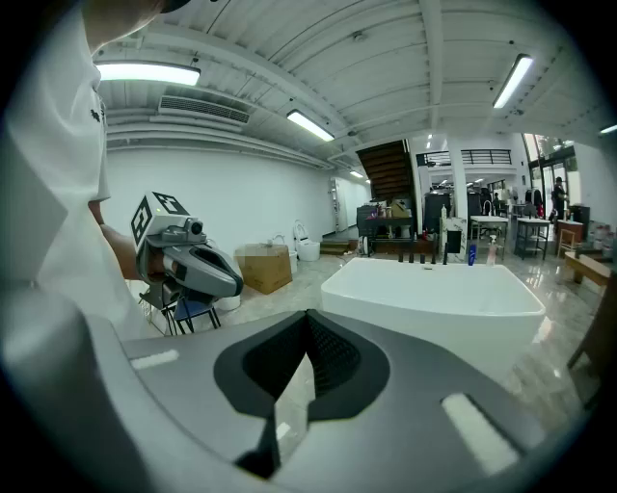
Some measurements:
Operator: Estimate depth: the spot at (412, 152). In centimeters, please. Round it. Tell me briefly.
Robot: The spot at (412, 152) appears at a camera distance of 276 centimeters.
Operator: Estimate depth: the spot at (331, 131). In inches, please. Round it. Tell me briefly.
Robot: Seen from the camera, the spot at (331, 131) lies at a depth of 107 inches.
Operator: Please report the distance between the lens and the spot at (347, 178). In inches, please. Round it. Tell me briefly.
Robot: Looking through the camera, the spot at (347, 178) is about 241 inches away.
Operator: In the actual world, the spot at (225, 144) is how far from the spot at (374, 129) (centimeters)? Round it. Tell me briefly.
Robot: The 3D distance between the spot at (225, 144) and the spot at (374, 129) comes to 317 centimeters.
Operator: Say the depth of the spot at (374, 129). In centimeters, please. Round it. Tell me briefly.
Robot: Along the camera's viewing axis, the spot at (374, 129) is 267 centimeters out.
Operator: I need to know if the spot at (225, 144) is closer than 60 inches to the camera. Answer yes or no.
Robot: no
